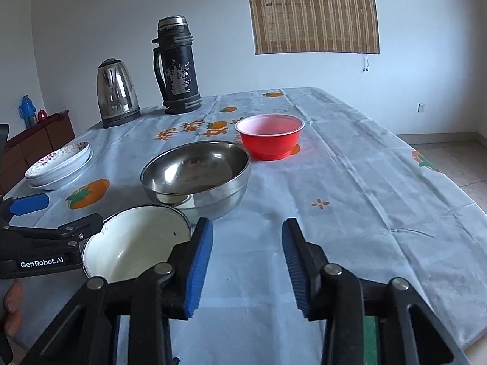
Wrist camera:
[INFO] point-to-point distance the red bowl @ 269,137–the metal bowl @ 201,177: 121 millimetres
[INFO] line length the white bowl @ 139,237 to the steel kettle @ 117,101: 691 millimetres
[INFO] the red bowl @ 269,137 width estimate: 90 millimetres
